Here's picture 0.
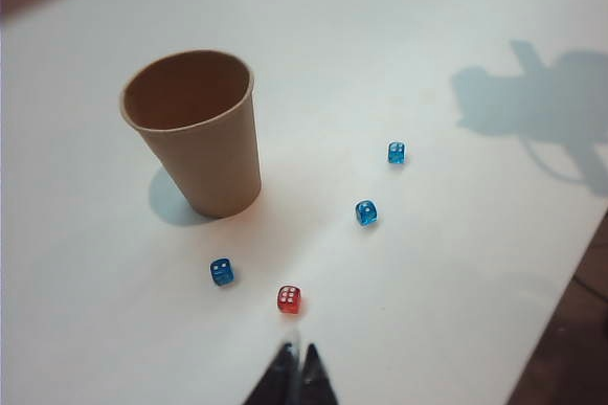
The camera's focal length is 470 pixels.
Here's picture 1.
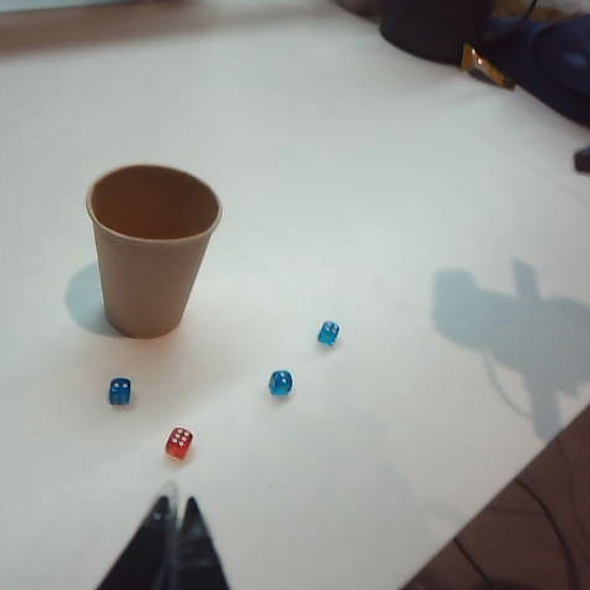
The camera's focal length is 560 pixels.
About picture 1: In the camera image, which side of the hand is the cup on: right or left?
Left.
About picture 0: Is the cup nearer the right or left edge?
Left.
